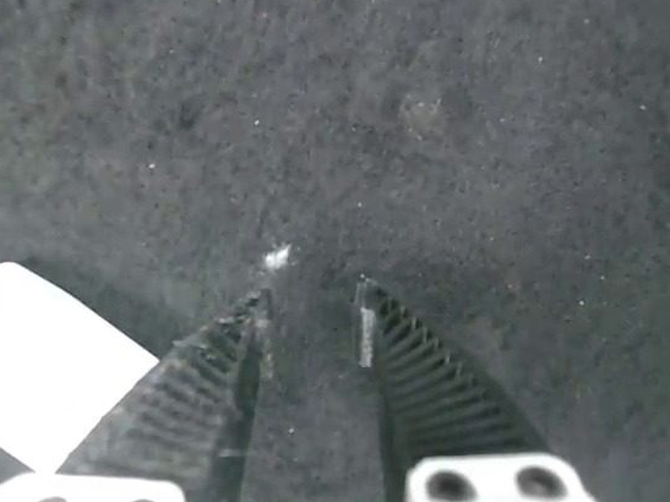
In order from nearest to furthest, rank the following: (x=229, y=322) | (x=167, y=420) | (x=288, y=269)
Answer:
(x=167, y=420), (x=229, y=322), (x=288, y=269)

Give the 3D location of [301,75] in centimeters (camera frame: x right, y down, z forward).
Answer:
(-0.8, -4.0, 12.6)

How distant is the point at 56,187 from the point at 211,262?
39 millimetres

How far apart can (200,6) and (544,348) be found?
119 mm

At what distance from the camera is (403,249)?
13.8 cm

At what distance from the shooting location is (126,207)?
0.130 m

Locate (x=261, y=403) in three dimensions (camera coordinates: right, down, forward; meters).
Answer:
(-0.019, 0.039, 0.143)

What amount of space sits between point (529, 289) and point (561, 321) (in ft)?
0.041

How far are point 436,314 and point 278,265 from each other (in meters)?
0.042

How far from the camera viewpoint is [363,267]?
0.138 metres

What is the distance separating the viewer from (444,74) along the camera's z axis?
12.9 centimetres

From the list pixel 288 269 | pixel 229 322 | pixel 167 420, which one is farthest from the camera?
pixel 288 269

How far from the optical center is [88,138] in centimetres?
12.6

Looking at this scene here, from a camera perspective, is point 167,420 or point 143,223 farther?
point 143,223

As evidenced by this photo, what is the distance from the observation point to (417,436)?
3.52 inches

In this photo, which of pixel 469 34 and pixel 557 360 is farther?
pixel 557 360

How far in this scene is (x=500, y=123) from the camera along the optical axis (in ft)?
0.436

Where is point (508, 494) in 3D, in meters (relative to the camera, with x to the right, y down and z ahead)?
(0.023, 0.033, 0.077)

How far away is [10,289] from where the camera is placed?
0.430 feet

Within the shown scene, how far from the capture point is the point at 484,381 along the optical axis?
0.102 meters

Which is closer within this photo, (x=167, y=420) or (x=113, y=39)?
(x=167, y=420)

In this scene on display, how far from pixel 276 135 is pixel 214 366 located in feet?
0.182

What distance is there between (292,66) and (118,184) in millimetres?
49
